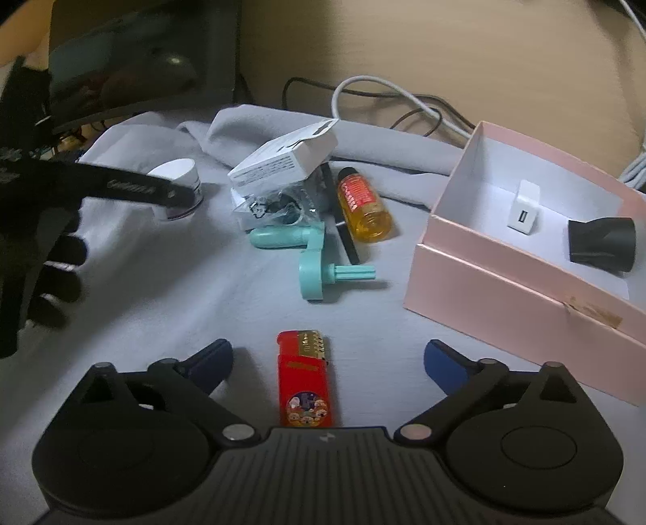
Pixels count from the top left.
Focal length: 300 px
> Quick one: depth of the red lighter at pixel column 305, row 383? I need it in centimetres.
13.6 cm
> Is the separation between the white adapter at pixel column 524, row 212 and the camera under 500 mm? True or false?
true
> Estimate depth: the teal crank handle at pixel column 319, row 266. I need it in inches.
6.8 in
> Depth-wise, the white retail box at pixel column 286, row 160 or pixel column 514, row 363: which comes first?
pixel column 514, row 363
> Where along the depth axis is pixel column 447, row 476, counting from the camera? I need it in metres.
0.043 m
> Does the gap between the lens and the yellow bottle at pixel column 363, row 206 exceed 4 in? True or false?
true
